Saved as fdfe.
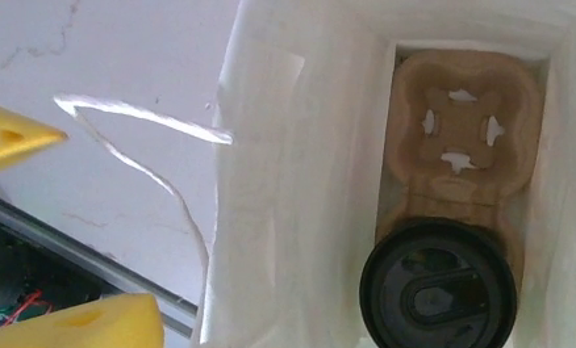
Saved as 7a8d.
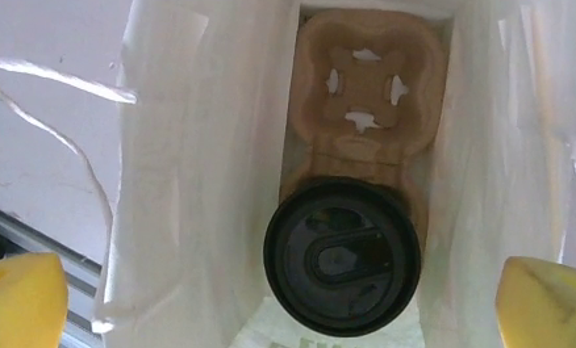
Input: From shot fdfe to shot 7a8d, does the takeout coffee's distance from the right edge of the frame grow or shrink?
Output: grow
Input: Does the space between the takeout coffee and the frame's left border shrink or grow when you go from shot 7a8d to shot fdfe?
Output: grow
